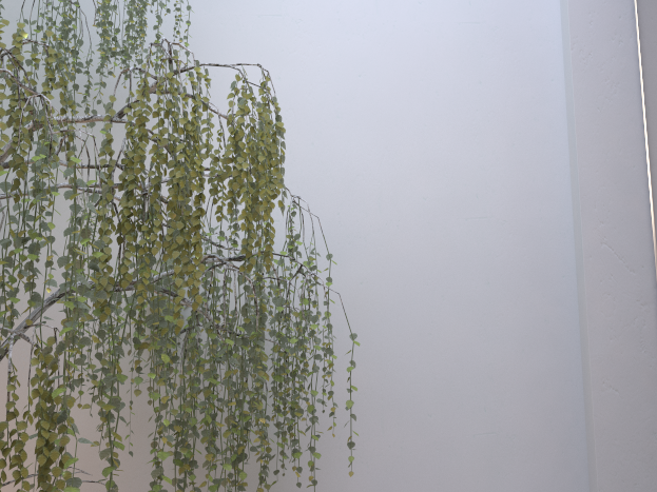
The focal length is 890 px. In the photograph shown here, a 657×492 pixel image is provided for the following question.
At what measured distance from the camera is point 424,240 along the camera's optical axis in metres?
3.66

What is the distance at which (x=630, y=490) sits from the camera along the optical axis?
3.10m

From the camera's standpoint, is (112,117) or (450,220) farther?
(450,220)

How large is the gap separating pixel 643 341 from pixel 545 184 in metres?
0.82

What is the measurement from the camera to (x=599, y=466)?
10.3 ft

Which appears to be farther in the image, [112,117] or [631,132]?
[631,132]

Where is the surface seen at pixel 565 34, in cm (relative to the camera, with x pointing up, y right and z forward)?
(91, 94, 376)

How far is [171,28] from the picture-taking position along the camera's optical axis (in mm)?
4015

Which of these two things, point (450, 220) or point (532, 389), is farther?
point (450, 220)

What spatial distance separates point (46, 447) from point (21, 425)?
0.32ft

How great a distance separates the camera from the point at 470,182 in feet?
12.2

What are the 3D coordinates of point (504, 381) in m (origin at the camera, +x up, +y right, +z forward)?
(-0.53, 0.65, 3.46)

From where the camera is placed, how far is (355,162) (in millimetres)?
3783

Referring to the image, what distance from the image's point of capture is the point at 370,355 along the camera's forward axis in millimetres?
3548

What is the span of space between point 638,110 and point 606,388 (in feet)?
3.84

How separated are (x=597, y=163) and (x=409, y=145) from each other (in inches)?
30.4

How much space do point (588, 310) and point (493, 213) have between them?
0.61 metres

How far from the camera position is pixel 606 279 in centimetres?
334

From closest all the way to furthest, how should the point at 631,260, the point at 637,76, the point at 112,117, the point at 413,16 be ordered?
the point at 112,117
the point at 631,260
the point at 637,76
the point at 413,16

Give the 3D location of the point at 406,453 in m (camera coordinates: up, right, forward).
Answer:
(-0.78, 0.28, 3.42)

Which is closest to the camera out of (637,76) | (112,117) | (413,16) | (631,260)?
(112,117)

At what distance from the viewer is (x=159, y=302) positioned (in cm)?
269

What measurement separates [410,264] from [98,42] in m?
1.47
